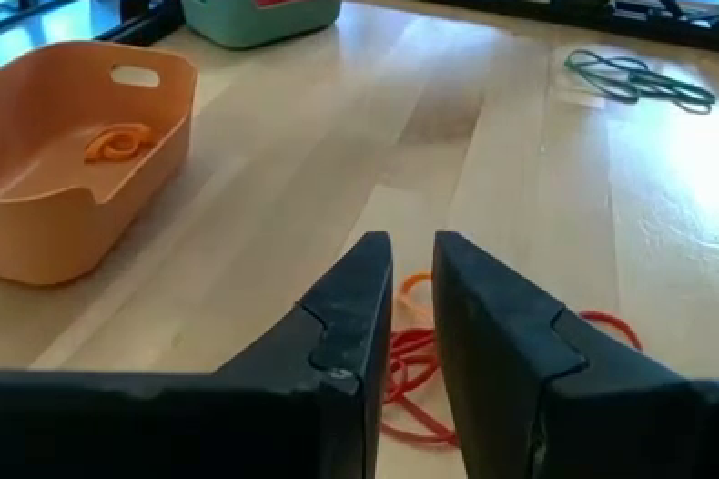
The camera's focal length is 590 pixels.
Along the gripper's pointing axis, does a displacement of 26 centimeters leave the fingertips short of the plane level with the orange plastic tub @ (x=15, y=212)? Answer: no
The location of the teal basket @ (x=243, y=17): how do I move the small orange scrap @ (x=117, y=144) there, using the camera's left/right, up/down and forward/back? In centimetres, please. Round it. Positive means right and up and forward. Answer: +5, +11, +14
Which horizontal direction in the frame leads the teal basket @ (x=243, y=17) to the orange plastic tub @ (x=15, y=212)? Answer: left
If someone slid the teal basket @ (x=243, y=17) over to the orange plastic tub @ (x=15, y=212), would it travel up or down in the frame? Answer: down
